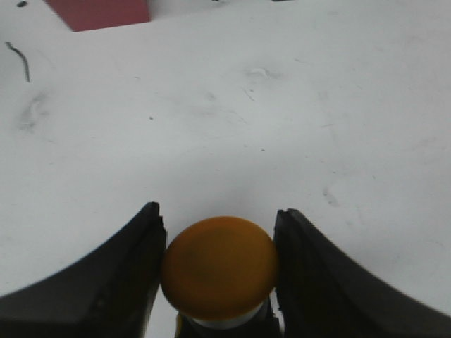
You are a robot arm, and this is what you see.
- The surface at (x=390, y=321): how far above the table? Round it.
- ~19 cm
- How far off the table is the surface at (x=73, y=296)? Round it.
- ~19 cm
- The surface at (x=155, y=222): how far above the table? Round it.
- ~15 cm
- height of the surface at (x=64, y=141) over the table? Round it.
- ~0 cm
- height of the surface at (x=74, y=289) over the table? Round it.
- ~18 cm
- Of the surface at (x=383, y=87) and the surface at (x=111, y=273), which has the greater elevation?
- the surface at (x=111, y=273)
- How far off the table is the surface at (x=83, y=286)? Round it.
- ~18 cm
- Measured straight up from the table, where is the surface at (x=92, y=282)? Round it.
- ~18 cm
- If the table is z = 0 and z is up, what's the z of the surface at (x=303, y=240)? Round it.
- ~16 cm
